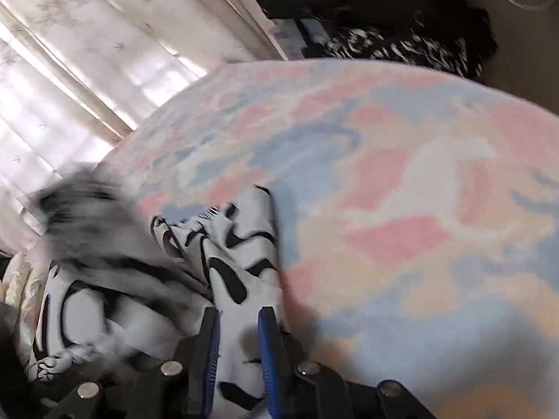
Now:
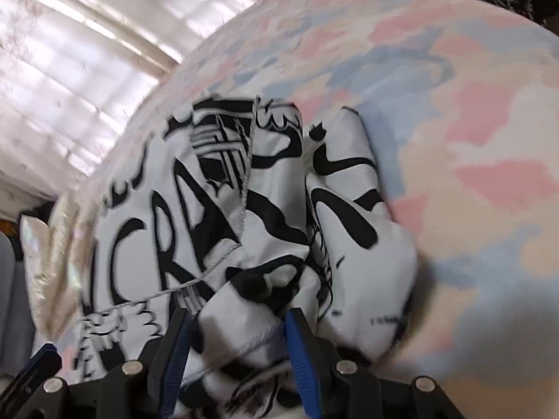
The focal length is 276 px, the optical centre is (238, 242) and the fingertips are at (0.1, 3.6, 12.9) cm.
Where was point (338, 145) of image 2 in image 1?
[245, 221]
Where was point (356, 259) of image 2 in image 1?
[230, 314]
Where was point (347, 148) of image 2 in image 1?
[251, 224]
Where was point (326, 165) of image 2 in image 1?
[234, 240]
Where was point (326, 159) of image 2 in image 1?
[235, 235]
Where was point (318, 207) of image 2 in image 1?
[210, 273]
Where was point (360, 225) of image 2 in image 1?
[237, 286]
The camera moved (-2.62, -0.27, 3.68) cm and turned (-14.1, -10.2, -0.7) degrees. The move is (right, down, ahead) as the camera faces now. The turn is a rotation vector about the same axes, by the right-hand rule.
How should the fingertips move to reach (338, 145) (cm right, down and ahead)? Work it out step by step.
In image 1: (245, 221)
Lens distortion: too large to triangulate
Depth by eye ≈ 18.7 cm
Right of the camera ≈ 7.5 cm
Down from the camera ≈ -7.3 cm
Offset = (right, down, depth) − fingertips = (7.5, -7.3, 18.7) − (0.1, 3.6, 12.9) = (7.4, -10.9, 5.8) cm
Between the fingers? no
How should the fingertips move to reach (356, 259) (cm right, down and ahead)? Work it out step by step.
In image 1: (230, 314)
Lens distortion: too large to triangulate
Depth by eye ≈ 12.0 cm
Right of the camera ≈ 5.5 cm
Down from the camera ≈ 0.8 cm
Offset = (right, down, depth) − fingertips = (5.5, 0.8, 12.0) − (0.1, 3.6, 12.9) = (5.4, -2.8, -0.9) cm
Between the fingers? no
